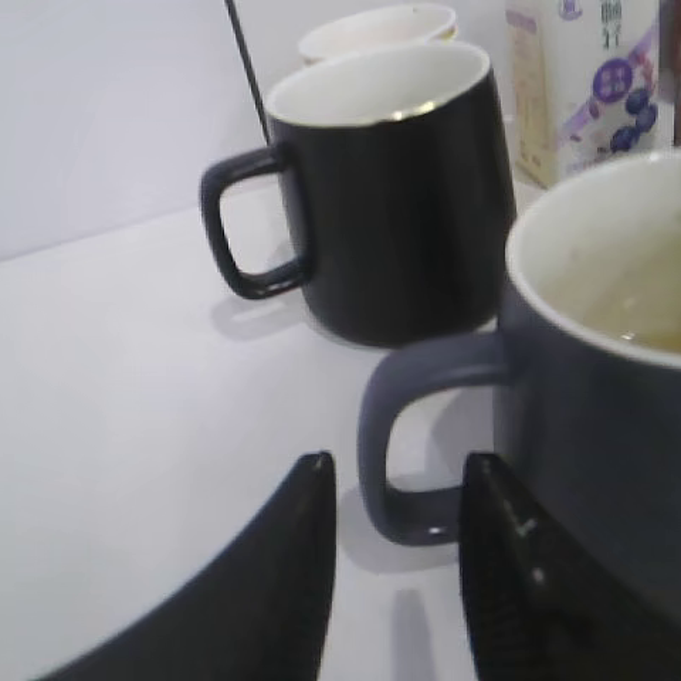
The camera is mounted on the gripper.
The direct distance between the cup at (386, 152) and the handle at (412, 518) works out to 0.112 m.
Edge to edge, the cup at (386, 152) spans 0.109 m.
